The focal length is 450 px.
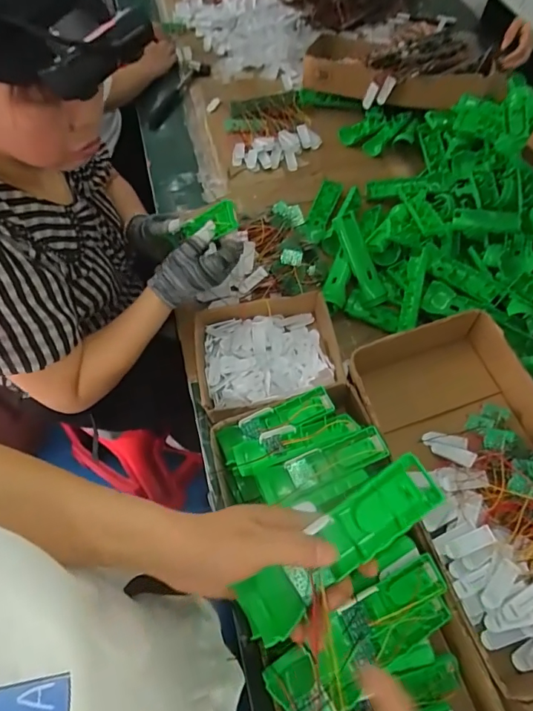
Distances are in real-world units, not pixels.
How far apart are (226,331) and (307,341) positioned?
0.139 meters

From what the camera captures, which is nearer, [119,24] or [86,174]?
[119,24]

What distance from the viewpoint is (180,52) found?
4.103 feet

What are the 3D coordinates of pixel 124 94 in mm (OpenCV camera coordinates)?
(-380, -697, 1212)

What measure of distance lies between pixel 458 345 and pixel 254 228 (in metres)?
0.416

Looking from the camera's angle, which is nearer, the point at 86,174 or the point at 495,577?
the point at 495,577

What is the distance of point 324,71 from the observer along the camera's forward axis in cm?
112.1

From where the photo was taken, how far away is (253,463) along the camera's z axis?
0.556 metres

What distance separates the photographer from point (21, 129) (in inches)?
19.09

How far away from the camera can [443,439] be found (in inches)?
24.78

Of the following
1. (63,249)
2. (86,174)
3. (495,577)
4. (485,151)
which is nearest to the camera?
(495,577)

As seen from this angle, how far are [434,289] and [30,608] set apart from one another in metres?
0.714

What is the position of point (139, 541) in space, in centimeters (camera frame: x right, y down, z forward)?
(-8.7, 12.6, 30.8)

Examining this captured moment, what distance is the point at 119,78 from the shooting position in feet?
3.791

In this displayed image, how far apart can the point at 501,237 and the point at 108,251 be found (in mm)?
654

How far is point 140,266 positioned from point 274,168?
0.387m

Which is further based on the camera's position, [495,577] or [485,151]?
[485,151]

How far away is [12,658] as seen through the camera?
177mm

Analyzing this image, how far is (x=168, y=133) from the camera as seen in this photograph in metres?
1.125

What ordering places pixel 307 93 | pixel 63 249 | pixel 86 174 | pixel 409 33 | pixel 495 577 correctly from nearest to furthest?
pixel 495 577, pixel 63 249, pixel 86 174, pixel 307 93, pixel 409 33

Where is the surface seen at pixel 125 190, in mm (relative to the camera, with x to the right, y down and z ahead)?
(-279, -328, 901)

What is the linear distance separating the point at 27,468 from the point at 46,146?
14.54 inches

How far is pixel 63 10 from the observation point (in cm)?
39.4
